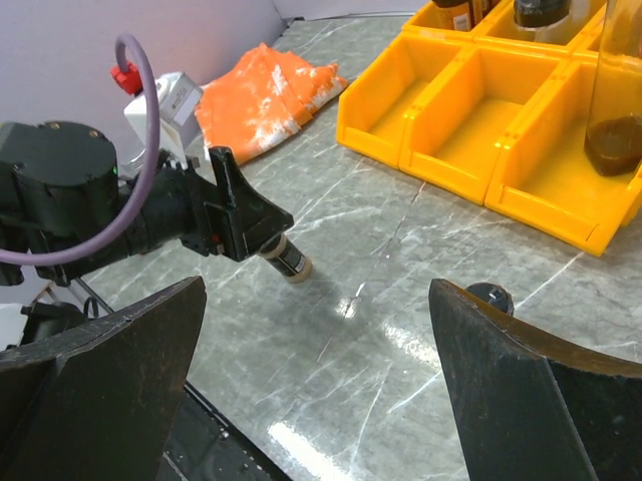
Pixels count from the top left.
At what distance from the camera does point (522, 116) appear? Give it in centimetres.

40.5

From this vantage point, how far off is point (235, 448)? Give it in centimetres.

42.6

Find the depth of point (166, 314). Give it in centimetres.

11.6

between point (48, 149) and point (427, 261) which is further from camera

point (427, 261)

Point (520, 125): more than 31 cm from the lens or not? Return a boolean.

True

